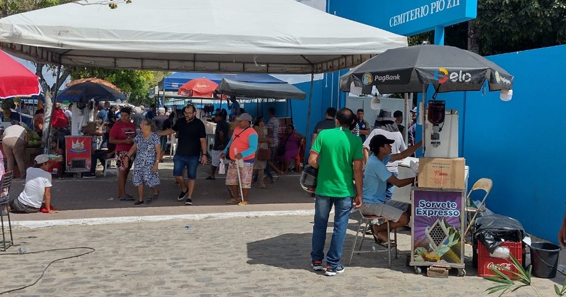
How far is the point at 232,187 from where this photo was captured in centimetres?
1022

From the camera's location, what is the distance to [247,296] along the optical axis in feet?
17.2

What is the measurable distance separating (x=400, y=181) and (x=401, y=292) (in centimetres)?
150

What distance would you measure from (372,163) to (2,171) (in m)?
4.65

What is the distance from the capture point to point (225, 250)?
22.8ft

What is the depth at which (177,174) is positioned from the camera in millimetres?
10037

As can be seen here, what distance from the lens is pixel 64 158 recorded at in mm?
13231

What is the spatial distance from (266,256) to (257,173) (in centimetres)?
680

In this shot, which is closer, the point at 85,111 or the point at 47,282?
the point at 47,282

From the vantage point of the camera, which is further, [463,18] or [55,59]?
[55,59]

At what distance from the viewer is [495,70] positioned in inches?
232

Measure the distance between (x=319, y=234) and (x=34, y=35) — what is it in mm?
5687

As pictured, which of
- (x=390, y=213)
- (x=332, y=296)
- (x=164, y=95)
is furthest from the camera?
(x=164, y=95)

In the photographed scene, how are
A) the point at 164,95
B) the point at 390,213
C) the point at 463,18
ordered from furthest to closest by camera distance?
the point at 164,95 → the point at 463,18 → the point at 390,213

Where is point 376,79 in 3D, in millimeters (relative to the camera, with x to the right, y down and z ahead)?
(1105, -812, 6182)

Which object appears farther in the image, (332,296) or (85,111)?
(85,111)

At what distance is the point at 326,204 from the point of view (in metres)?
5.88

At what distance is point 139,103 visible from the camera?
220 feet

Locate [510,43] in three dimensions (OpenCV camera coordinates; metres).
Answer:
(7.87, -3.65, 17.79)

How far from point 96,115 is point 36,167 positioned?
1643cm

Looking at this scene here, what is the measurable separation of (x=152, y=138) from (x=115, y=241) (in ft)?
8.43

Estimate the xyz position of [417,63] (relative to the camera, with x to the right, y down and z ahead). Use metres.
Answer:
(1.51, -0.95, 5.83)

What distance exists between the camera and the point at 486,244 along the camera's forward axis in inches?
228
